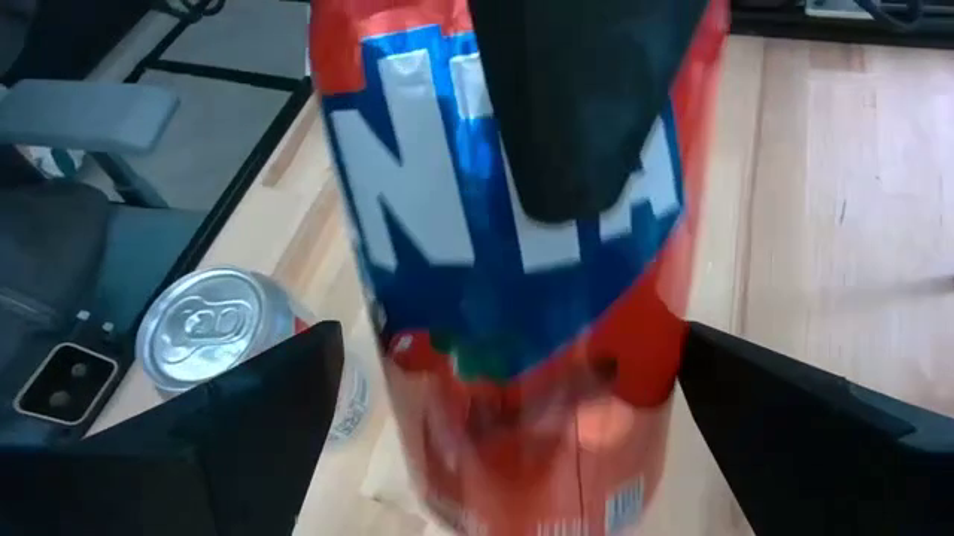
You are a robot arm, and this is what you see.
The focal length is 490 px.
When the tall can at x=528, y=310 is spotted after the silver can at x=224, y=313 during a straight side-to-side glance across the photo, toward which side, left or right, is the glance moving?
right
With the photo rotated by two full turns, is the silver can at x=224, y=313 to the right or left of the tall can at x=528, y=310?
left
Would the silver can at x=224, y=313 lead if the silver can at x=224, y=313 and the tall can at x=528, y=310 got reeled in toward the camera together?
no
